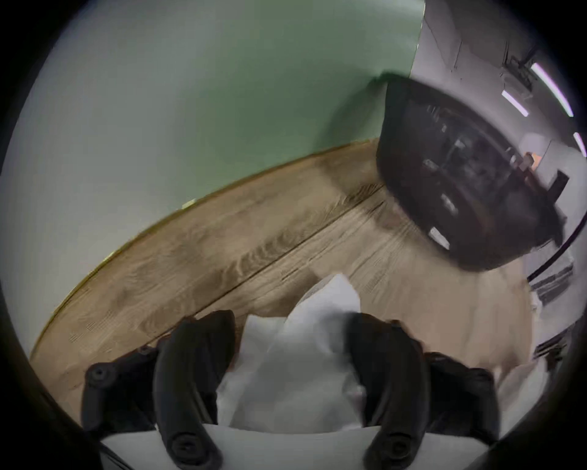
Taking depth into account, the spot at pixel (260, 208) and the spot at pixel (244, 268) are 2.5 inches apart.
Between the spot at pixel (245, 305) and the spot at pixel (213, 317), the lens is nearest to the spot at pixel (213, 317).
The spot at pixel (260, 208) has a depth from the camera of 6.6 inches.
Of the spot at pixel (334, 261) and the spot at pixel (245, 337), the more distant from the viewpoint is the spot at pixel (334, 261).
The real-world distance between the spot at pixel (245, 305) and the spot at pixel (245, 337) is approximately 0.9 inches.
